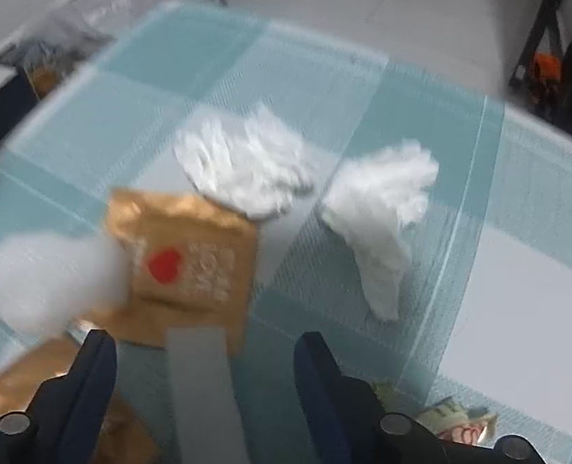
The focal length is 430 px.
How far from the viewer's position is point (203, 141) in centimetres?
15.4

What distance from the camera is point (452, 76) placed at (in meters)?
0.858

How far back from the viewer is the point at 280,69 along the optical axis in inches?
8.18

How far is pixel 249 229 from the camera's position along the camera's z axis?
0.521 feet

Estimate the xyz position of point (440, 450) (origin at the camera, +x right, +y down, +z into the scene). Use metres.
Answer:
(0.032, 0.042, 0.072)

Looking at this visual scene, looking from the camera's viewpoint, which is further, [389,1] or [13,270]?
[389,1]

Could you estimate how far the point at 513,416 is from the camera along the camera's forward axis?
0.422ft

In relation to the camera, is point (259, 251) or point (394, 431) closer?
point (394, 431)

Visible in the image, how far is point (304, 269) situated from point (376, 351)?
3.9 cm

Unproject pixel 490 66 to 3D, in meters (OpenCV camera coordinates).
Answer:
(0.512, -0.388, 0.893)

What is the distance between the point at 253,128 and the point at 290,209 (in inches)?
1.37

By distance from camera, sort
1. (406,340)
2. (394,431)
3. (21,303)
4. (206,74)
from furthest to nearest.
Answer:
1. (206,74)
2. (406,340)
3. (21,303)
4. (394,431)

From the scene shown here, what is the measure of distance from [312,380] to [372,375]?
45mm

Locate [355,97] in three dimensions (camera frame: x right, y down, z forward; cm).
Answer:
(3.6, -6.5, 19.9)

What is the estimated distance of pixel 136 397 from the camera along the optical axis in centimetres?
12.8

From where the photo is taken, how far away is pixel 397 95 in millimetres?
201

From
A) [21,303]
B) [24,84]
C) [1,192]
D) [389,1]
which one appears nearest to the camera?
[21,303]

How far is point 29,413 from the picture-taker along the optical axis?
0.071 m

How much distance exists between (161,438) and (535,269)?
15.8 cm

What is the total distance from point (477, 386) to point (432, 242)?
0.191 ft

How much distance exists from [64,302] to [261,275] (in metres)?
0.069

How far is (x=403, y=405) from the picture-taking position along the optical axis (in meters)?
0.131

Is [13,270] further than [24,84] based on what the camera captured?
No
